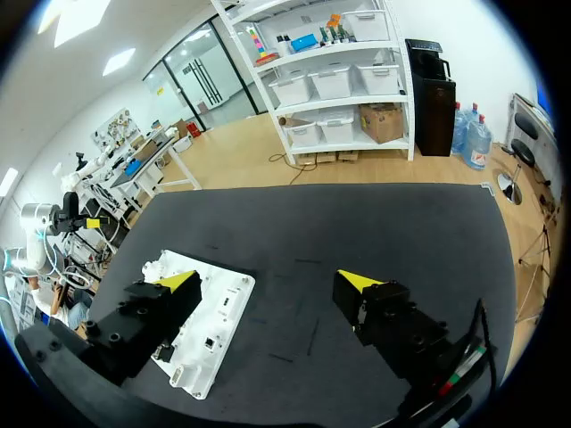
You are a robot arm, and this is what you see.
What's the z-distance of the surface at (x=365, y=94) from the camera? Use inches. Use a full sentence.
The distance from the camera to the surface at (x=365, y=94) is 40.2 inches.

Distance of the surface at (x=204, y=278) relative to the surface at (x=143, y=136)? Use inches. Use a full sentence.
Measured point to point, the surface at (x=143, y=136) and the surface at (x=204, y=278) are 146.6 inches apart.

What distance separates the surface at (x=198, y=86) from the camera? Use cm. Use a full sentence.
The surface at (x=198, y=86) is at a depth of 277.3 centimeters.

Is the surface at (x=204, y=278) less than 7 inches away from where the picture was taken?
No.

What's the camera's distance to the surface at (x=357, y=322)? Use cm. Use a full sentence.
From where the picture was taken, the surface at (x=357, y=322) is about 7.6 centimeters away.

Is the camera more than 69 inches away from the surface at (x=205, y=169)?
Yes.

